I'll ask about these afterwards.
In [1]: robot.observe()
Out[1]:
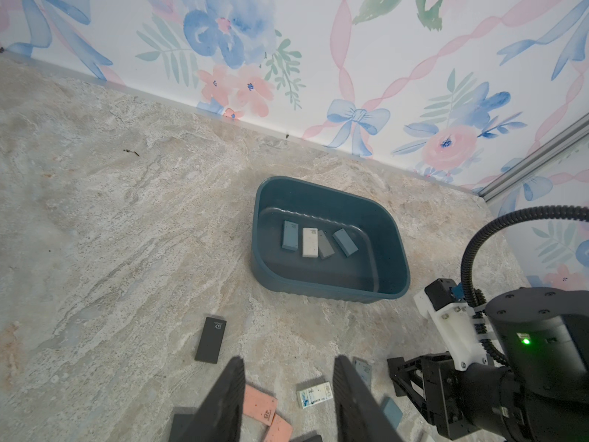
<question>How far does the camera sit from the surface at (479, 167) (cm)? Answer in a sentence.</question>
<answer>It's 69.8 centimeters away.</answer>
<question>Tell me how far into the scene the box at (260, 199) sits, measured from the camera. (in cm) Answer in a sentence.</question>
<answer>It's about 34.3 centimeters away.</answer>
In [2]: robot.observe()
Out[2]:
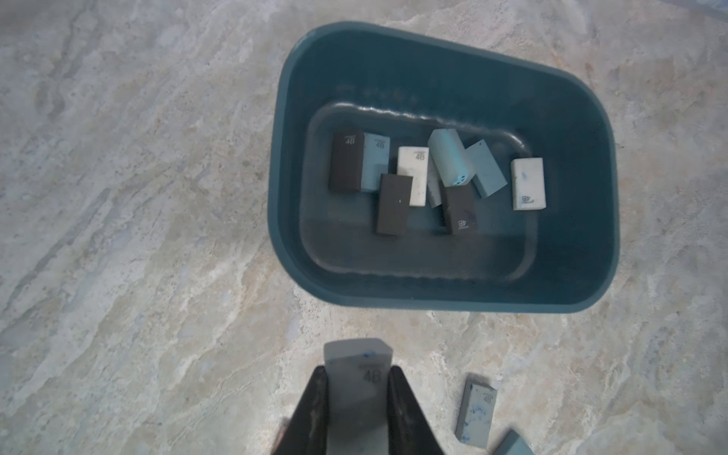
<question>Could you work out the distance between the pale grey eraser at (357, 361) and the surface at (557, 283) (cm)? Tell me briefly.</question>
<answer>Around 19.7 centimeters.</answer>
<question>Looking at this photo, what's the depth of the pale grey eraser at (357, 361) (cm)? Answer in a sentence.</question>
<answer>It's about 8.7 centimeters away.</answer>
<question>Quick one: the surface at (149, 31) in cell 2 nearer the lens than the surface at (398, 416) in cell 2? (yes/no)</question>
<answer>No.</answer>
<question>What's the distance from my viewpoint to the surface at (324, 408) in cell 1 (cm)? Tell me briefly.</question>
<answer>Roughly 30.0 centimeters.</answer>
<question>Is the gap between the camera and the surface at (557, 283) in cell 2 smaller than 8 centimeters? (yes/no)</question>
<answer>No.</answer>
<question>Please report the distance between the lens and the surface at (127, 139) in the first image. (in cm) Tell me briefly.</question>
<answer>Somewhere near 39.0 centimeters.</answer>
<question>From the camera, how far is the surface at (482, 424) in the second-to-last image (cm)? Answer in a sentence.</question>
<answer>It's about 24.3 centimeters away.</answer>
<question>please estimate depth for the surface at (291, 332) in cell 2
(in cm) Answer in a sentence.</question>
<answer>It's roughly 19.7 centimeters from the lens.</answer>
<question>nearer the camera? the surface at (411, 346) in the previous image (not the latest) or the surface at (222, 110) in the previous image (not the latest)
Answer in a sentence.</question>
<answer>Pretty sure it's the surface at (411, 346) in the previous image (not the latest).</answer>
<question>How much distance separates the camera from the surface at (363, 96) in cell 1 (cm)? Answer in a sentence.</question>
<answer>It's 52.2 centimeters away.</answer>
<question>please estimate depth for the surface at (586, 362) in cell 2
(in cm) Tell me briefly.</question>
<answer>Roughly 24.8 centimeters.</answer>
